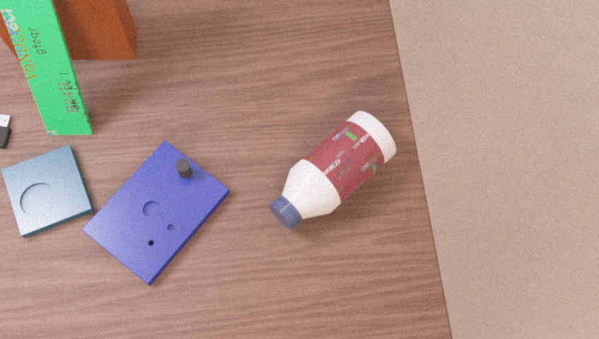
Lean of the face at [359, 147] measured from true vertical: 79 deg
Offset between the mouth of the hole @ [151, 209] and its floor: 4 mm
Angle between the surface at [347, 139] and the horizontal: 18 deg
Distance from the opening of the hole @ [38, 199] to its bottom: 4 mm
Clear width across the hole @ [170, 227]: 7 mm
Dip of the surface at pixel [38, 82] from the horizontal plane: 67 deg
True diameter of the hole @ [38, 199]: 32 mm
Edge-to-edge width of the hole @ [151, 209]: 16 mm
